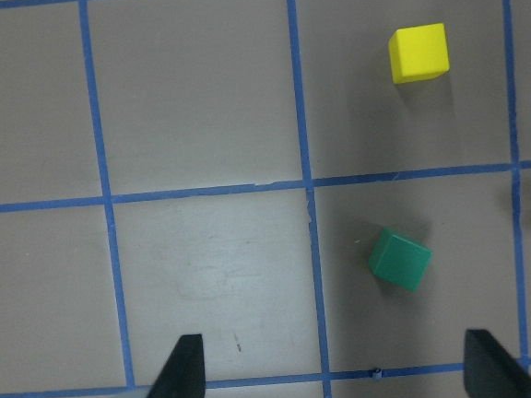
claw alignment to the block @ (418, 52) - Right: 11.0 cm, up: 16.3 cm
depth reading for the block @ (418, 52) - 43.9 cm
